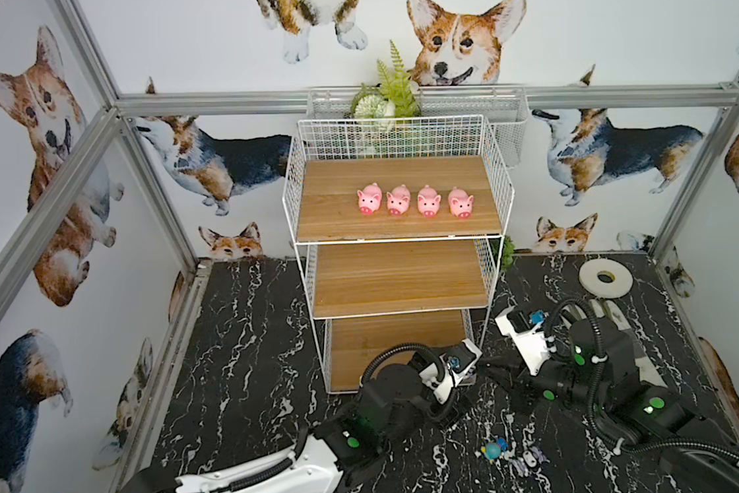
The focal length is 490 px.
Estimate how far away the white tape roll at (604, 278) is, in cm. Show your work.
Endpoints: (577, 278), (631, 278)
True size ≈ 12.7 cm
Size in the image = 631 - 577 = 54 px
Distance from the camera = focal length × true size / size in the image = 490 × 12.7 / 54 = 115.2 cm
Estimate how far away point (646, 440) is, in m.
0.544
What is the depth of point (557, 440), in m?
0.933
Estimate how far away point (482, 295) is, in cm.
83.1
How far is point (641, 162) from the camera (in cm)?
108.2
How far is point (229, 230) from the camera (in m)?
1.198
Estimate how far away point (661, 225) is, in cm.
121.2
